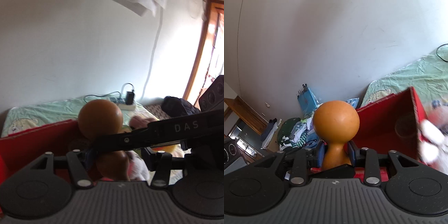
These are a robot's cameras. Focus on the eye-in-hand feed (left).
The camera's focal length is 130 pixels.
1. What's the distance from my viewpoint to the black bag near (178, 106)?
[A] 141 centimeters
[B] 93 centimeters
B
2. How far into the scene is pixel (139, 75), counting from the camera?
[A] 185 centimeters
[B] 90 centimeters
B
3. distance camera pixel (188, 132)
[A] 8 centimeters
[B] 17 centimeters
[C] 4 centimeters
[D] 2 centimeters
A
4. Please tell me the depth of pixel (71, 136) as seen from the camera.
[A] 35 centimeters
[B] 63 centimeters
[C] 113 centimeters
A
